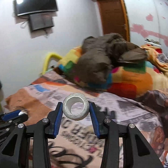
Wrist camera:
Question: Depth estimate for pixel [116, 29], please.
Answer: In camera coordinates, pixel [116, 29] has a depth of 2.032 m.

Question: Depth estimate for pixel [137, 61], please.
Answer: In camera coordinates, pixel [137, 61] has a depth of 0.385 m.

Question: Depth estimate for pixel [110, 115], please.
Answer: In camera coordinates, pixel [110, 115] has a depth of 0.292 m.

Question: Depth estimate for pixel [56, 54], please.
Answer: In camera coordinates, pixel [56, 54] has a depth of 1.306 m.

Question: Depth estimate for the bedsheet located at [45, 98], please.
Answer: In camera coordinates, the bedsheet located at [45, 98] has a depth of 0.423 m.

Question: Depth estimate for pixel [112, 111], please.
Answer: In camera coordinates, pixel [112, 111] has a depth of 0.308 m.

